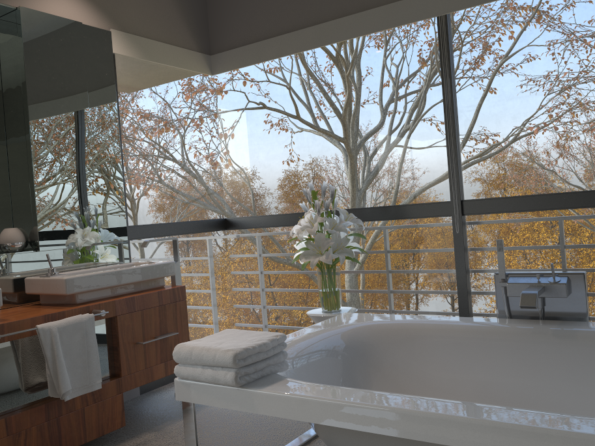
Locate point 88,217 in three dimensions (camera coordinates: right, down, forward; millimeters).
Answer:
(-1226, -31, 3376)

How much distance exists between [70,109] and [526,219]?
4.86m

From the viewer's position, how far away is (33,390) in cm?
261

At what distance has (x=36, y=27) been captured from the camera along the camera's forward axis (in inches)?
124

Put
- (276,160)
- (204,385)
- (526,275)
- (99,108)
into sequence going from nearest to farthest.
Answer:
(204,385)
(526,275)
(99,108)
(276,160)

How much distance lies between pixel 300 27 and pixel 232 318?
1445 inches

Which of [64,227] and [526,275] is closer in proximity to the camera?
[526,275]

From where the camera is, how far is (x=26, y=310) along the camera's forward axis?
2.82 meters

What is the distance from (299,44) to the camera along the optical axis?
156 inches

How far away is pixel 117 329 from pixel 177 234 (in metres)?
1.17

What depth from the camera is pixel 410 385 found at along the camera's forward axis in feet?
8.99

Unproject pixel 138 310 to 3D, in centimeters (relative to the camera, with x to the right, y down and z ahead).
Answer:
(-85, 47, 309)

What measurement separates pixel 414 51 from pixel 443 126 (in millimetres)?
857

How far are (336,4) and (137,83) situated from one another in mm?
6381

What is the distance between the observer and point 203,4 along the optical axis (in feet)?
14.3

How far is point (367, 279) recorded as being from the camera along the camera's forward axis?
58.9 meters

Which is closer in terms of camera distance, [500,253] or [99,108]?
[500,253]

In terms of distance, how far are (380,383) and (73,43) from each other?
8.39ft

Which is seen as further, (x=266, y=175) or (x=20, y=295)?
(x=266, y=175)

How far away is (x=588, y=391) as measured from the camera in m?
2.37

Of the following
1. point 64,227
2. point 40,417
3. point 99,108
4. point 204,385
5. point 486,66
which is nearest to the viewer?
point 204,385

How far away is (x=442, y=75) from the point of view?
3.45 meters

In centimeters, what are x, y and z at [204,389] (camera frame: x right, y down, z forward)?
(-33, 60, 207)
